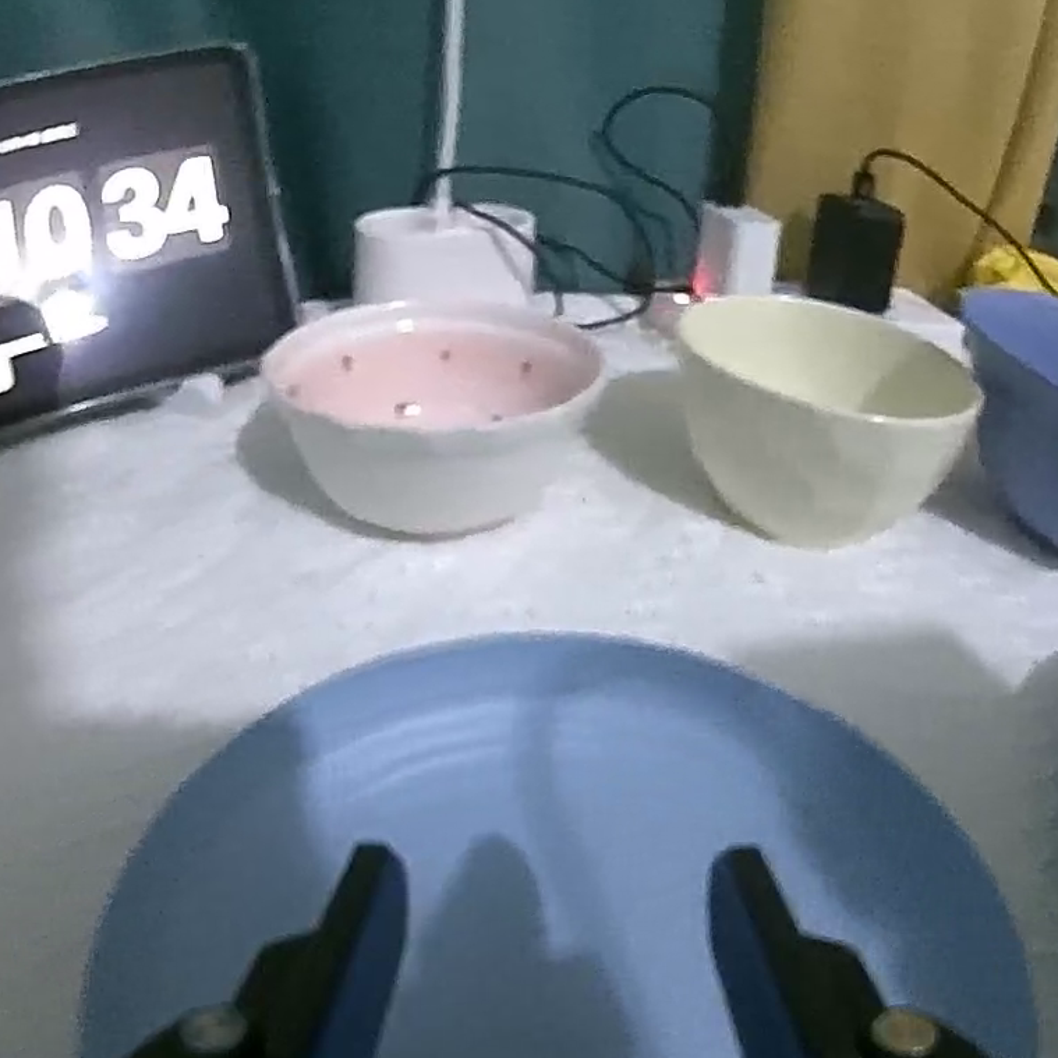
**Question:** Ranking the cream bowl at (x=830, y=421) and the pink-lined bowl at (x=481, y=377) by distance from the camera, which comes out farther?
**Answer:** the pink-lined bowl

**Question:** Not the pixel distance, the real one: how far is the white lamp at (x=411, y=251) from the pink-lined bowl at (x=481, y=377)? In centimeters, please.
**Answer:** They're about 9.3 centimeters apart.

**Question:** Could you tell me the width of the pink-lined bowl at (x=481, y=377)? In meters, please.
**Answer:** My estimate is 0.094 meters.

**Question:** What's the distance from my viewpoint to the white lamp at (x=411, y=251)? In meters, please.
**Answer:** The depth is 0.366 meters.

